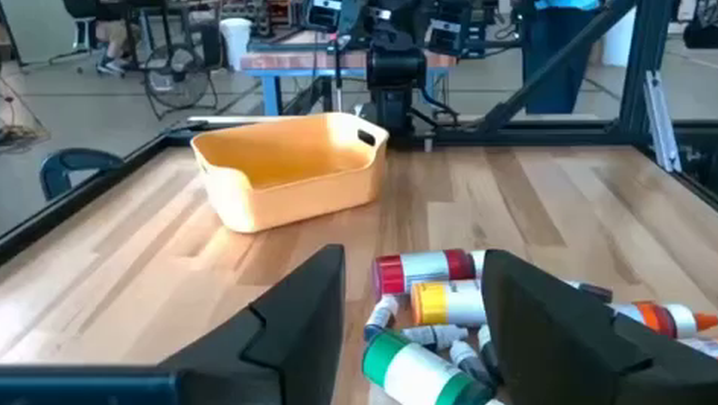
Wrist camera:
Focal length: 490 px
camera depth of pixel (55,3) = 4477 mm
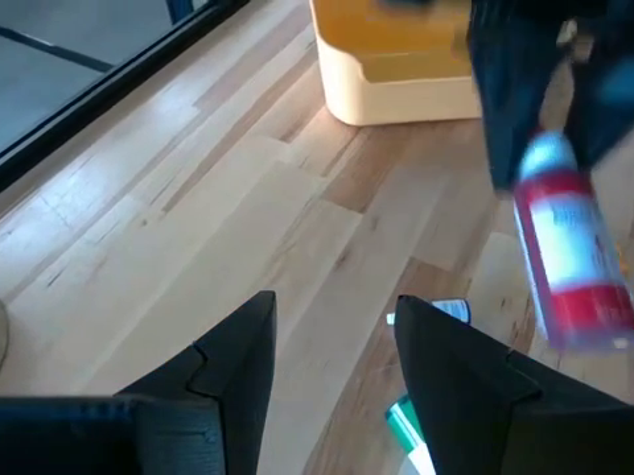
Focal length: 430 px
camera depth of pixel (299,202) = 332 mm
